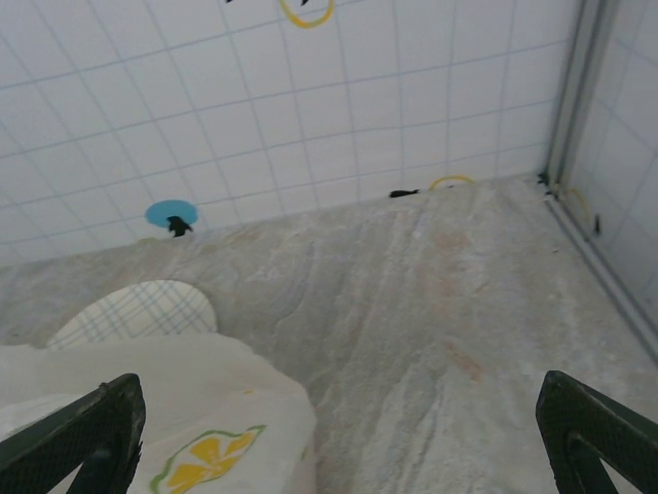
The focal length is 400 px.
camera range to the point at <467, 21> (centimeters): 49.8
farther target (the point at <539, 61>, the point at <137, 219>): point at <137, 219>
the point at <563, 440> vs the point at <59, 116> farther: point at <59, 116>
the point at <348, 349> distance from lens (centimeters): 47.3
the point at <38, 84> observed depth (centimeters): 52.1
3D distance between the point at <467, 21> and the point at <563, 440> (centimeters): 53.8
